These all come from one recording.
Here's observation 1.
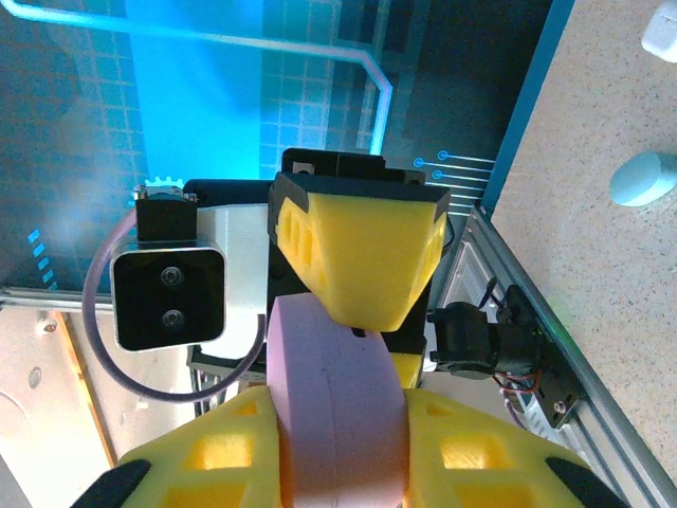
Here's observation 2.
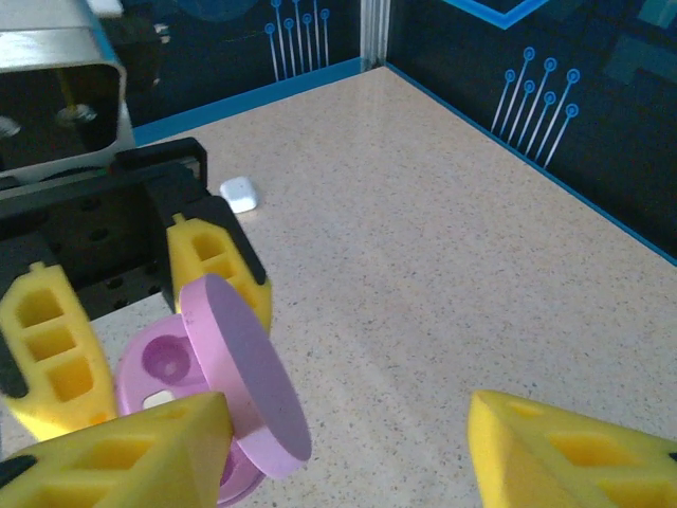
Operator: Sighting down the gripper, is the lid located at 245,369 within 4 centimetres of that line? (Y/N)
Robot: Y
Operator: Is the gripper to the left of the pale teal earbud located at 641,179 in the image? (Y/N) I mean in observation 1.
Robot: Y
